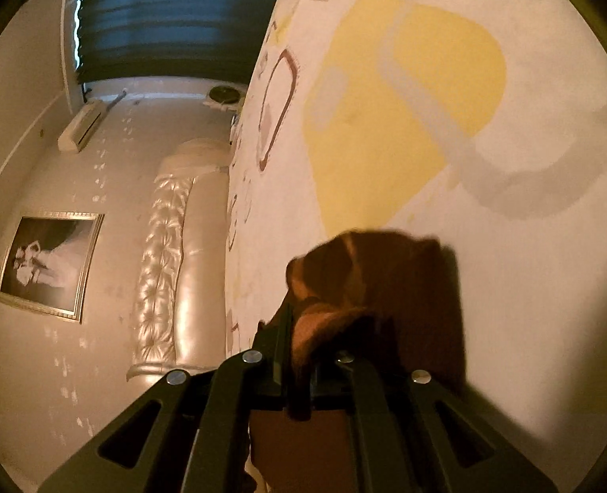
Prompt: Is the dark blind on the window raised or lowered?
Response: Lowered

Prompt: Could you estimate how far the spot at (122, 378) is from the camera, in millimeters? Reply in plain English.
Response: It's about 1025mm away.

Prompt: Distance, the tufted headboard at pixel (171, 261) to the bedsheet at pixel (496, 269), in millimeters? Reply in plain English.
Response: Straight line: 1405mm.

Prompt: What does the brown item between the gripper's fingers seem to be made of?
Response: Fabric

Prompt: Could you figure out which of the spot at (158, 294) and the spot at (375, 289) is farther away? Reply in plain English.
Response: I think the spot at (158, 294).

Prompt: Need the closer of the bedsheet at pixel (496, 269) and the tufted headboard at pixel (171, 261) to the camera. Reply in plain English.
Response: The bedsheet, by the look of it.

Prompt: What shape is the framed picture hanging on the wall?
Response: Rectangular

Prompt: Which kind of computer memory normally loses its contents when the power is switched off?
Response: RAM normally loses its contents when the power is switched off.

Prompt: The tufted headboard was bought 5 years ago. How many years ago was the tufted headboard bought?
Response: The tufted headboard was bought 5 years ago.

